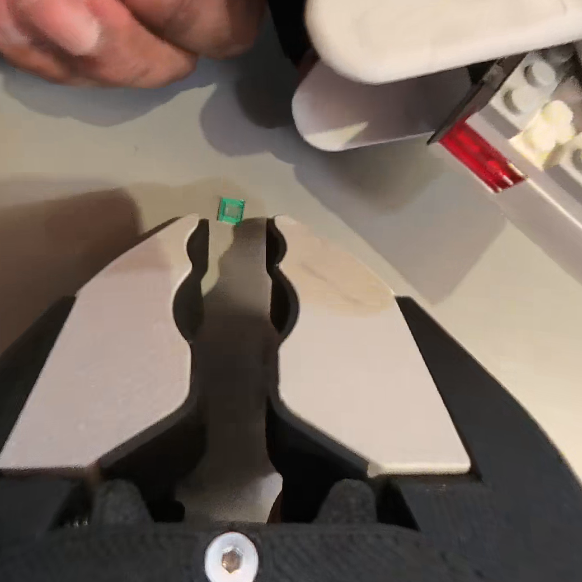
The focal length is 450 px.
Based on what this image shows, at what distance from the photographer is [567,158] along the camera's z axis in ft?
0.27

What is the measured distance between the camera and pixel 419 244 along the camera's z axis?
168 millimetres

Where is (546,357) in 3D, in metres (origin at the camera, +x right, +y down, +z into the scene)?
(0.090, 0.023, 0.178)

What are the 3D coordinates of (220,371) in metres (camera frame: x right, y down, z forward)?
(-0.024, 0.025, 0.145)

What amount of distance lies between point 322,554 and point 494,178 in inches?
2.99

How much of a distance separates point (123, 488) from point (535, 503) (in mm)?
54

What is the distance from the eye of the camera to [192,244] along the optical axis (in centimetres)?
11.2

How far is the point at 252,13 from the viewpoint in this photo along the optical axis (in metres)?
0.11

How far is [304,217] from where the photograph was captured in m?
0.16

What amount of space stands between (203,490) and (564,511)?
0.10 meters

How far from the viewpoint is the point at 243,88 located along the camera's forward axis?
154mm

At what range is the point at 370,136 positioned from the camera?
0.424 ft

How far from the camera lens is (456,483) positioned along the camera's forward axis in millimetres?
67

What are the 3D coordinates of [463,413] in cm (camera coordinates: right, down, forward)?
(2.6, 1.8, 7.6)

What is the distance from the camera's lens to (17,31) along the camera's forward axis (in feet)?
0.28
